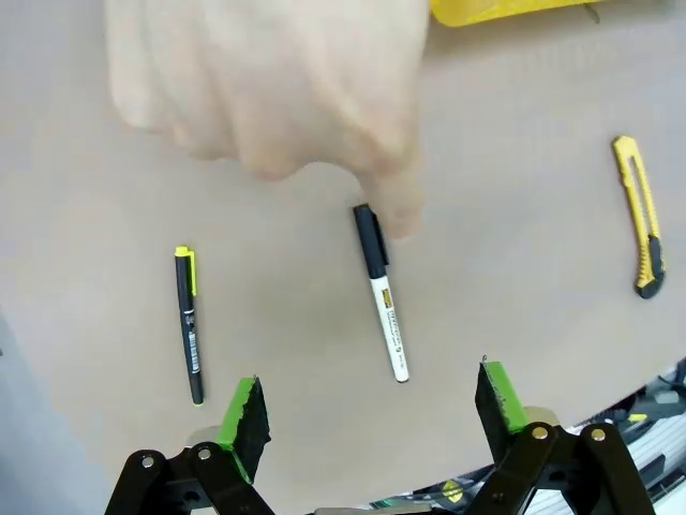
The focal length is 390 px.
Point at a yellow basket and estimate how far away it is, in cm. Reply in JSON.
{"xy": [453, 13], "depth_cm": 19.7}
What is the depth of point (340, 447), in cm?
32.0
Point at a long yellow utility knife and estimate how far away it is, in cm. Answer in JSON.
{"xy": [651, 267], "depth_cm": 27.0}
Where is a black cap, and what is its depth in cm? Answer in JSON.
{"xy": [368, 241], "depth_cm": 25.9}
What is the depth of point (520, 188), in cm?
25.9
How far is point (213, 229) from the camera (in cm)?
26.3
